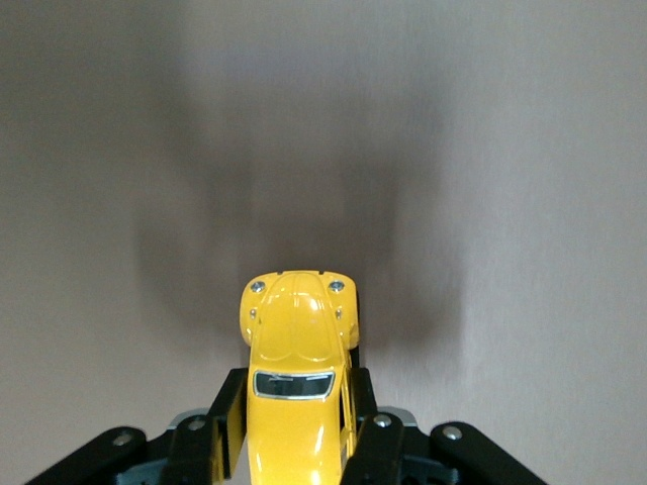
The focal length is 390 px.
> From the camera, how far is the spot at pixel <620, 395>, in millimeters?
Roughly 157 millimeters.
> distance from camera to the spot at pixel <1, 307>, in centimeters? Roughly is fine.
The spot at pixel <1, 307> sits about 19 centimeters away.
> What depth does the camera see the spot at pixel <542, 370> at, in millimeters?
It's roughly 160 millimeters from the lens.
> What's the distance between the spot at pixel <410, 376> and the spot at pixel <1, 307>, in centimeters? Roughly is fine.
About 20 centimeters apart.
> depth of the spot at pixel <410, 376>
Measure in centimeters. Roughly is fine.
Close to 17 centimeters.
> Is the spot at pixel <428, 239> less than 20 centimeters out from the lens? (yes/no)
yes
